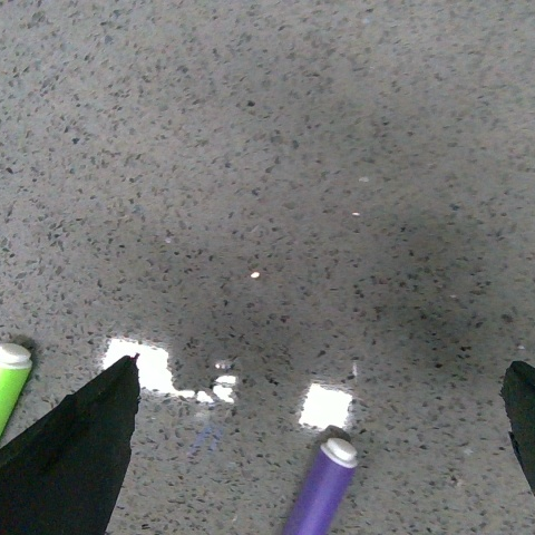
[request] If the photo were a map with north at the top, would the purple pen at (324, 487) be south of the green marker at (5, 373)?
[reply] Yes
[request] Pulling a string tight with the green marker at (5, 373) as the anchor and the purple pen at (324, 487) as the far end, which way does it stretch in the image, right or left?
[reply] Right
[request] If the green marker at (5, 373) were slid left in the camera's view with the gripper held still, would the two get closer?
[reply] No
